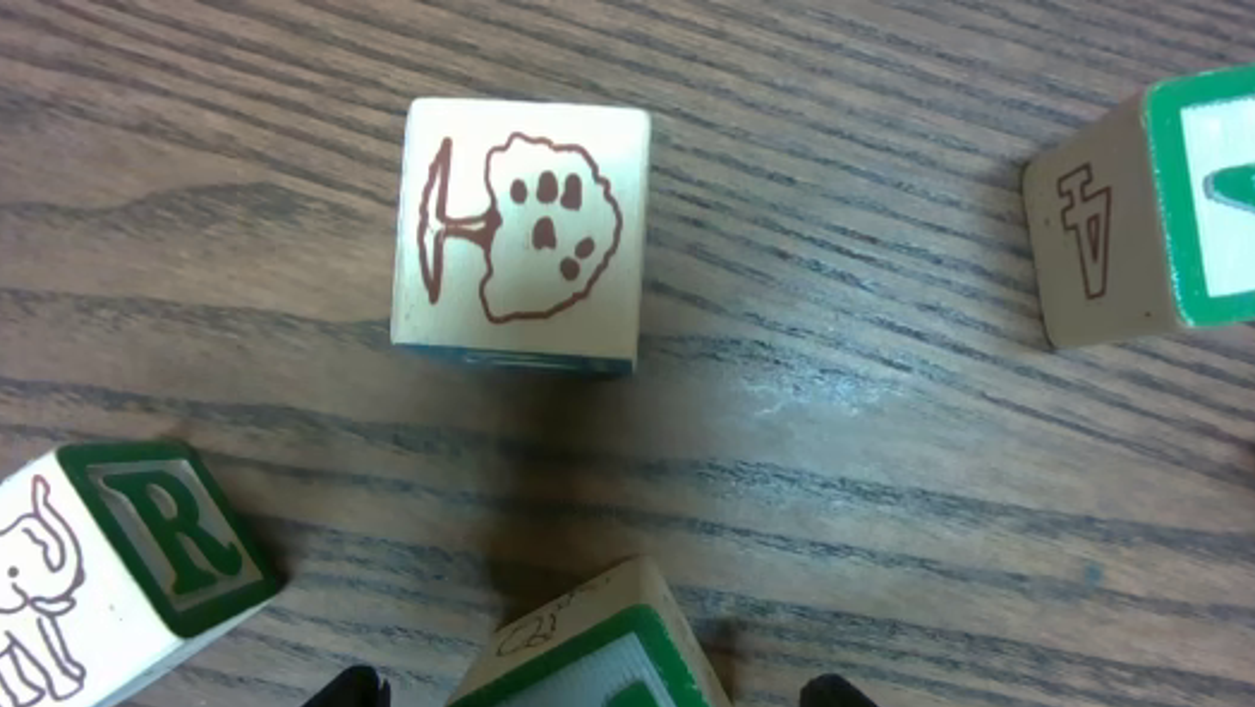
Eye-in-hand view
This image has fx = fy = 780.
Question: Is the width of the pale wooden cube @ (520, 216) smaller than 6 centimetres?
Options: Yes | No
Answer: Yes

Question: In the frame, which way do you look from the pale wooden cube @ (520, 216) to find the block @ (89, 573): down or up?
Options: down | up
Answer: down

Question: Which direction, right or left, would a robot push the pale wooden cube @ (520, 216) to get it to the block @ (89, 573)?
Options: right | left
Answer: left

